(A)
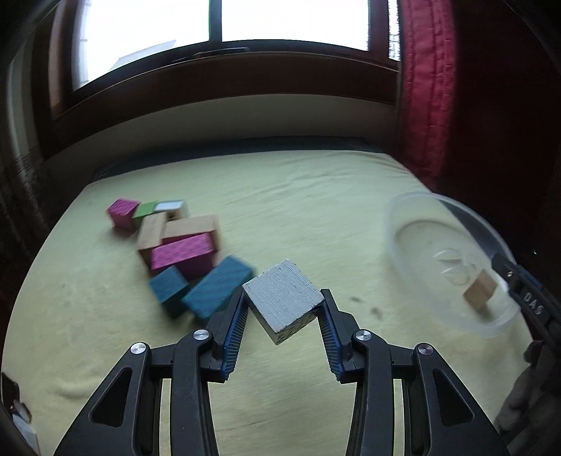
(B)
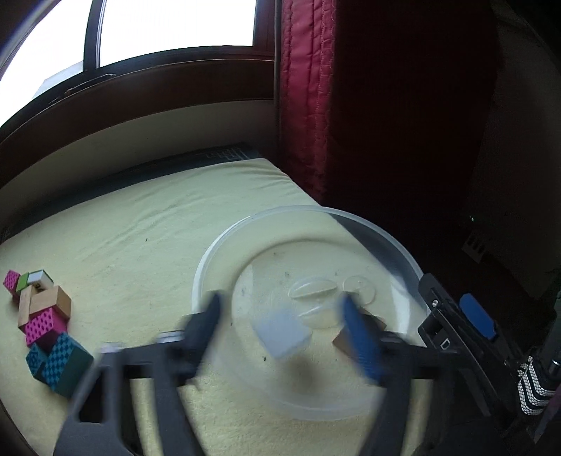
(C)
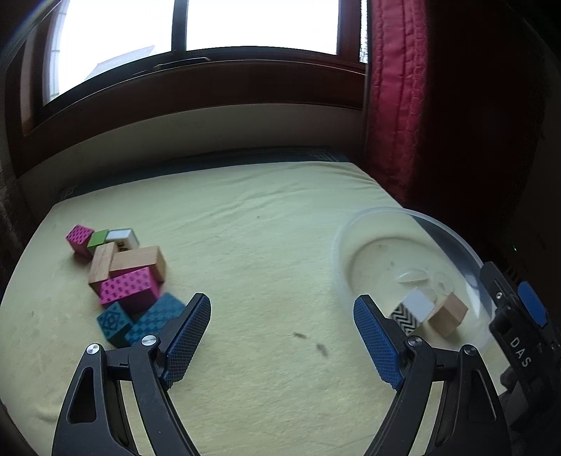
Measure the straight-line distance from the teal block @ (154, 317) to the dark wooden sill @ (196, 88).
460 mm
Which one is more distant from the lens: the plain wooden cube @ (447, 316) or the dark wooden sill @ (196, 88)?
the dark wooden sill
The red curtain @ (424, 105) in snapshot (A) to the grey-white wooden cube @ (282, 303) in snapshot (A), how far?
510 mm
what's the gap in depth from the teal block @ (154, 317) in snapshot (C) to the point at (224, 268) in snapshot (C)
79 mm
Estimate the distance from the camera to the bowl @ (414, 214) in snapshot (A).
269 mm
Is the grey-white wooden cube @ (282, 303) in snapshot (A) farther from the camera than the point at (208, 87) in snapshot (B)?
no
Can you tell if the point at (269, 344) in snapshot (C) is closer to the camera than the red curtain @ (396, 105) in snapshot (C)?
yes
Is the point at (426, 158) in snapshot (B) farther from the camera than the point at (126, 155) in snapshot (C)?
yes
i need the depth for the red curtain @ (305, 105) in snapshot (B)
351 mm
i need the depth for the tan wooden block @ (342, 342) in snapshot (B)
162 mm
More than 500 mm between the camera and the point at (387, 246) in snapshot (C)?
no
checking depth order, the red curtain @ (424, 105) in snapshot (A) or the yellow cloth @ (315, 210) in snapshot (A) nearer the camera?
the yellow cloth
